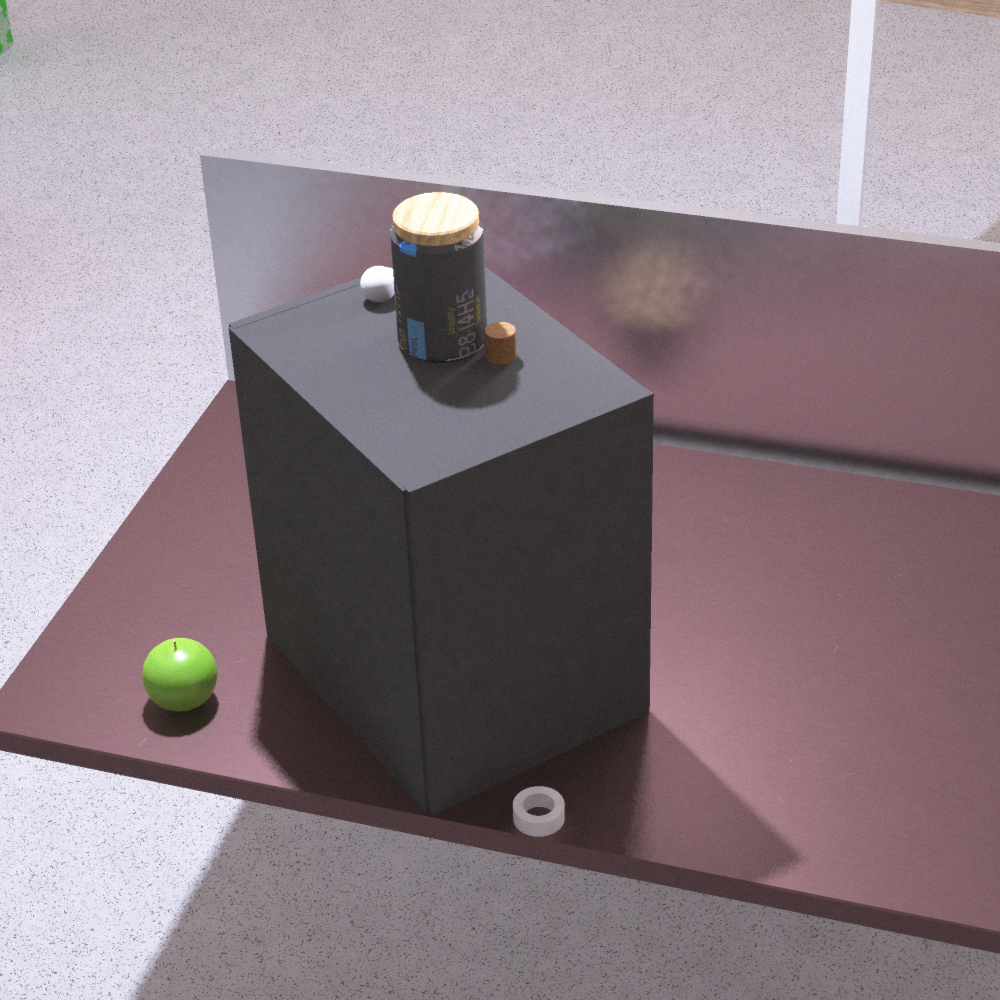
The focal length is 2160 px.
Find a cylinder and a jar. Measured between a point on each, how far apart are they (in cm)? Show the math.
Cylinder: pixel (500, 343), depth ~ 208.2 cm
Jar: pixel (439, 277), depth ~ 204.0 cm
Offset across the image ~ 8.3 cm
Depth offset = 208.2 - 204.0 = 4.2 cm
Straight-line distance = sqrt(offset across the image**2 + depth offset**2) = sqrt(8.3**2 + 4.2**2) = 9.3 cm
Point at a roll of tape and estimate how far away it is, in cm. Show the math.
Location: (538, 800)
Edge pixels: (513, 811), (564, 811)
Size in the image = 564 - 513 = 51 px
True size ~ 5.1 cm
Depth = focal length * true size / size in the image = 2160 * 5.1 / 51 = 216.0 cm
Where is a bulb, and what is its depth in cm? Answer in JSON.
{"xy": [378, 284], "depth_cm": 217.4}
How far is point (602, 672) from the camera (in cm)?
221.4
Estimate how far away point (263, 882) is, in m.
3.125
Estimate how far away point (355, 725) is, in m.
2.265
